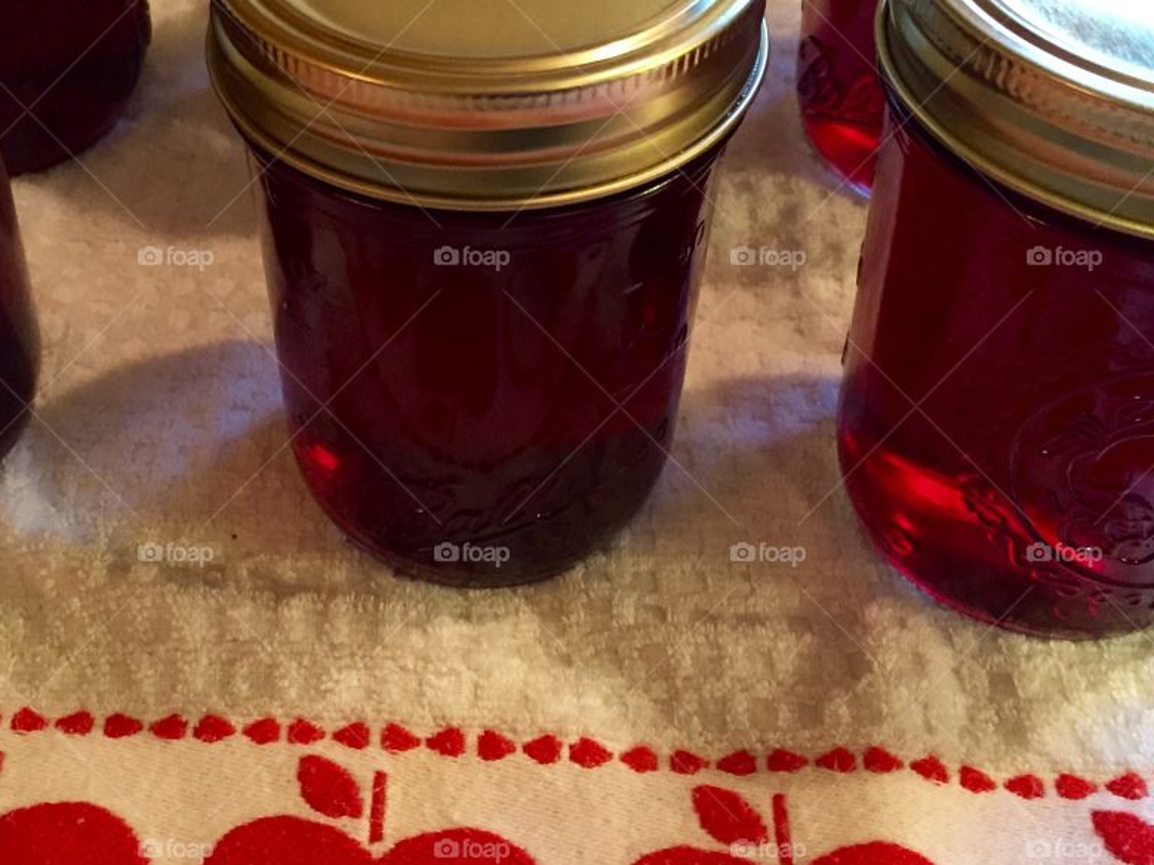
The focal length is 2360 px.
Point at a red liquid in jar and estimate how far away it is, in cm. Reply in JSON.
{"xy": [483, 366], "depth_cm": 32.5}
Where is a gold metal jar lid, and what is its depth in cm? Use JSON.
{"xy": [486, 5], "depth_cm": 31.0}
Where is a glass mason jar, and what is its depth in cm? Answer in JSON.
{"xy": [486, 160], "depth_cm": 29.8}
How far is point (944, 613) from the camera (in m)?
0.350
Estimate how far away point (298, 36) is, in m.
0.303
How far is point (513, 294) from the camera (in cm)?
31.6
